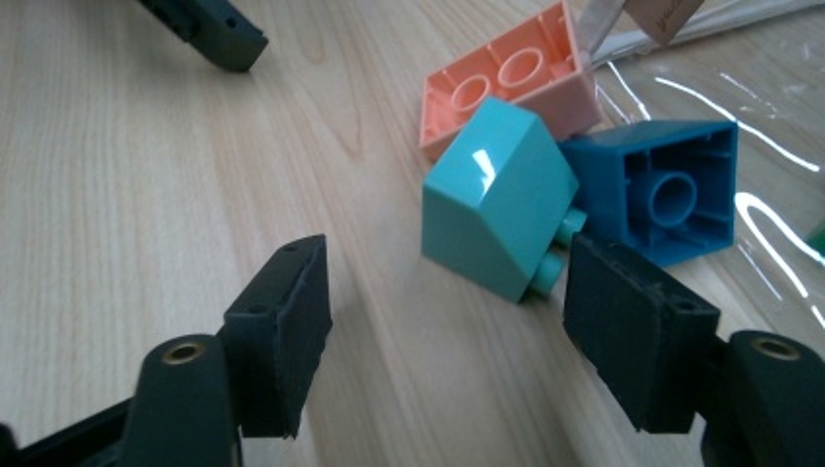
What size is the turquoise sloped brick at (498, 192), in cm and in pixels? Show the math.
Actual size ≈ 4.1 cm
Edge pixels: (456, 271), (538, 118)
Apparent size = √((538 - 456)² + (271 - 118)²) = 174 px
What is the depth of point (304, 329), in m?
0.074
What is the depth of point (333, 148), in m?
0.135
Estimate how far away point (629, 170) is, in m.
0.103
